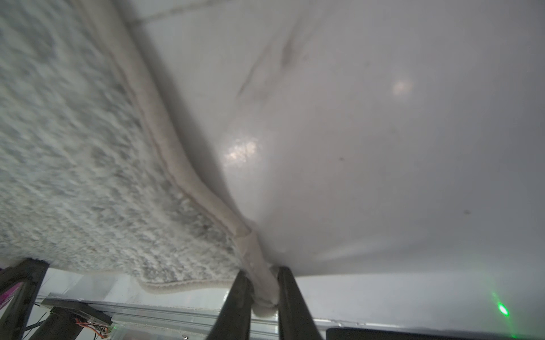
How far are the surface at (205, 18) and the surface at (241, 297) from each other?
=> 81 mm
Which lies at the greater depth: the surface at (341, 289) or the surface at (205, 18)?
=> the surface at (341, 289)
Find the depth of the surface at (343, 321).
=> 114 mm
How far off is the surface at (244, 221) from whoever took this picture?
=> 76 mm
